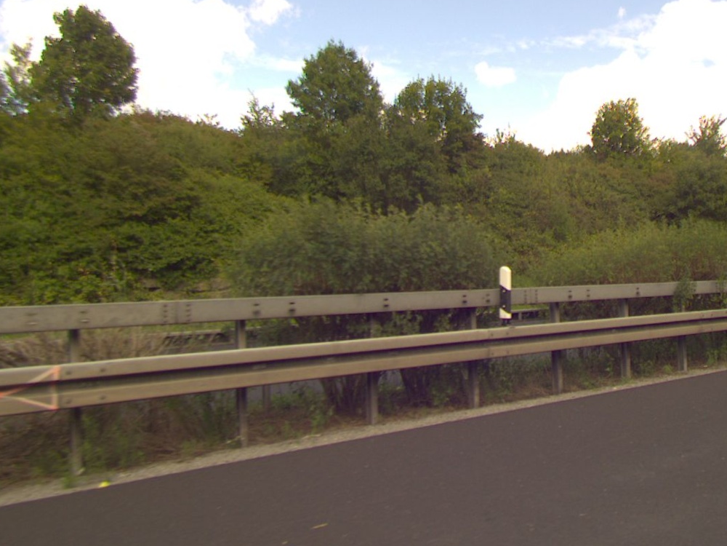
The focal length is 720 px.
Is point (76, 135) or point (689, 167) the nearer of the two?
point (76, 135)

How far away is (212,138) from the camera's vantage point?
47.8 meters

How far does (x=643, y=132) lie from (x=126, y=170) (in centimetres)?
3729

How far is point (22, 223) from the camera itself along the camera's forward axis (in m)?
29.5

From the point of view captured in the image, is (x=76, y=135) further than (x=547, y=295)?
Yes

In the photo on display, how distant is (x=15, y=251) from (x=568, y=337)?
2609 centimetres

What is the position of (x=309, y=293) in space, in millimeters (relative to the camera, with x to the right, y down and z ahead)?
(-472, 178, 6778)

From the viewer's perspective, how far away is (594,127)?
51.0 m

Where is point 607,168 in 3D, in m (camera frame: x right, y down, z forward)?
(16.55, -6.81, 46.97)

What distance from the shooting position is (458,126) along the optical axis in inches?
1640

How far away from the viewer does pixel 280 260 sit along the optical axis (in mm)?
7029

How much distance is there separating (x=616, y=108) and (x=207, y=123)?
2848 cm

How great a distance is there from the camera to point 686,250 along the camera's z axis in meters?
10.5

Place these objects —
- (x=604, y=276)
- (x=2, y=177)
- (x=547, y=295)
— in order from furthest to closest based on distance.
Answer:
(x=2, y=177) > (x=604, y=276) > (x=547, y=295)

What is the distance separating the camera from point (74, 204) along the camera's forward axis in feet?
103

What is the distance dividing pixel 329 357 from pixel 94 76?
105 feet

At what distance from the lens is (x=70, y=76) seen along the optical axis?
117 feet

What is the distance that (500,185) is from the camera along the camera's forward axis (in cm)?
4176

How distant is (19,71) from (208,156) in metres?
8.73

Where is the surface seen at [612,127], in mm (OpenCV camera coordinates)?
(17930, -10102, 49821)

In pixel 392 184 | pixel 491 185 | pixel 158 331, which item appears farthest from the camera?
pixel 491 185

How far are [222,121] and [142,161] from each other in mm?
19612
